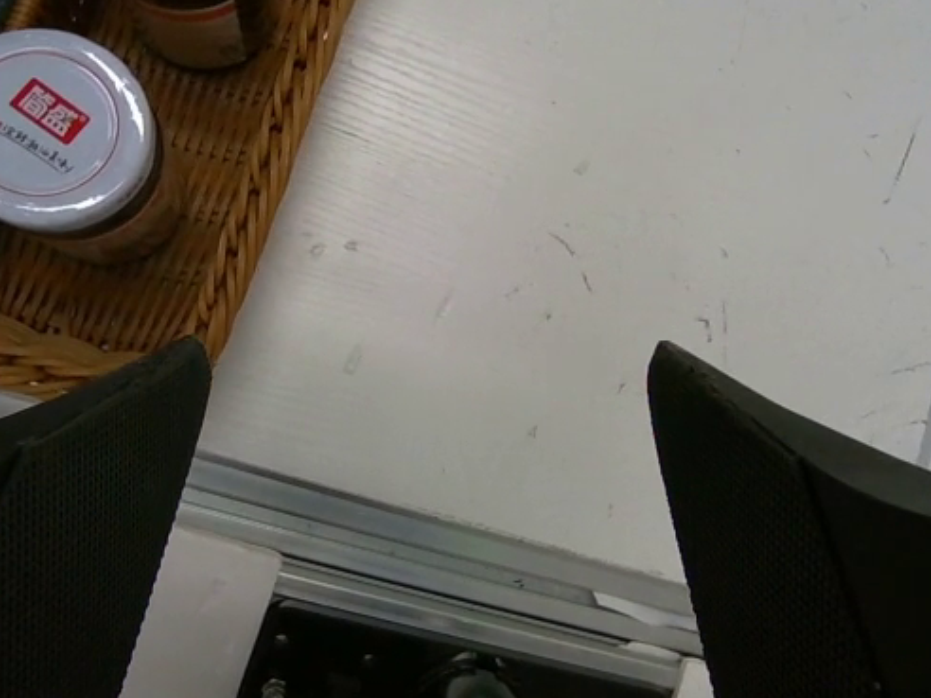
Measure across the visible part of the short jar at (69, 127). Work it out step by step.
Actual size: about 5.9 cm
Edge pixels: (22, 227), (106, 51)
Apparent size = sqrt((106 - 22)^2 + (227 - 51)^2) = 195 px
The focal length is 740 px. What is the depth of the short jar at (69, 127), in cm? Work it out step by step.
Depth = focal length * actual size / apparent size = 740 * 5.9 / 195 = 22.4 cm
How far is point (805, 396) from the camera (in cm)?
38.8
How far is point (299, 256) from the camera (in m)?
0.335
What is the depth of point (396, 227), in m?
0.345
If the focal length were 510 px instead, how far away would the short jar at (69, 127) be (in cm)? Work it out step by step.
Depth = focal length * actual size / apparent size = 510 * 5.9 / 195 = 15.4 cm
